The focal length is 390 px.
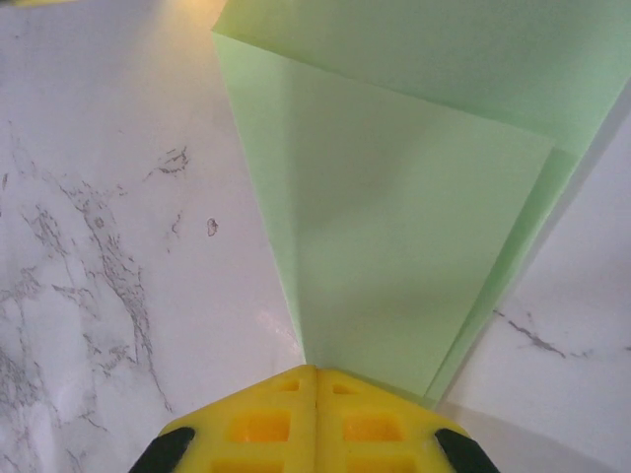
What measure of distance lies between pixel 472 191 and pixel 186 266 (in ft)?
0.276

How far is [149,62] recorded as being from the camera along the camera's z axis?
12.8 centimetres

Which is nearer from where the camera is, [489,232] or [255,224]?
[489,232]

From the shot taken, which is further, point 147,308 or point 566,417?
point 147,308

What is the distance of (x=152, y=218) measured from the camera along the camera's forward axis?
0.127m

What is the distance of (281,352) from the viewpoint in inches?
3.99

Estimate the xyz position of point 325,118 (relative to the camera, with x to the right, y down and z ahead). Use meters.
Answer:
(0.003, -0.030, 0.095)

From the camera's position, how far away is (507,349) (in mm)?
75

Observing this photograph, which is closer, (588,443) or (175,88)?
(588,443)

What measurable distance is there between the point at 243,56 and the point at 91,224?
87 millimetres

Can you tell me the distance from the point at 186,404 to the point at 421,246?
87mm

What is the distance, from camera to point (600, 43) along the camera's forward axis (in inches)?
2.64

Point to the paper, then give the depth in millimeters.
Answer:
(413,217), 83 millimeters

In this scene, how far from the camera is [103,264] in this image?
0.141m

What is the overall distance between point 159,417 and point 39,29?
16.6 cm

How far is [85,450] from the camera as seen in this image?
0.147m

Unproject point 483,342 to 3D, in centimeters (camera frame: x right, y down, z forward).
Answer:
(3.3, 2.0, 7.7)

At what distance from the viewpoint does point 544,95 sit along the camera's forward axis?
71 millimetres
